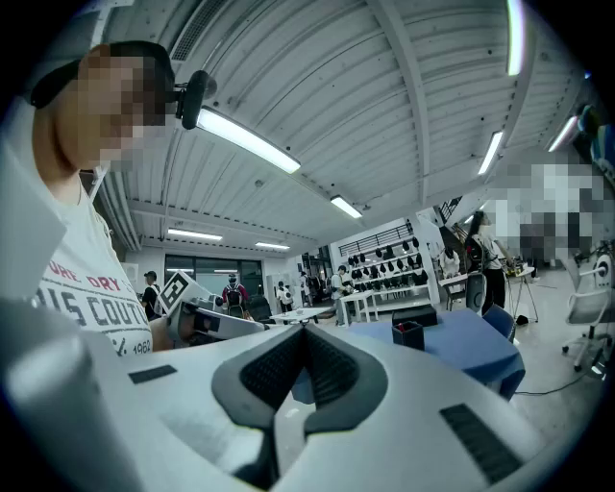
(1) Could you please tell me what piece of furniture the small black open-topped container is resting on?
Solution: A blue-covered table
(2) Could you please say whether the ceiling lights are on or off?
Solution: The ceiling lights are on.
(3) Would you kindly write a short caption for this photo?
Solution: Gripper's view of a busy indoor workspace
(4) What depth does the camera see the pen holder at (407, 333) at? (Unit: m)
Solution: 0.39
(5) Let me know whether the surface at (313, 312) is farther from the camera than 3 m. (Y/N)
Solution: N
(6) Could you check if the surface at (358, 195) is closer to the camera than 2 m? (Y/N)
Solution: N
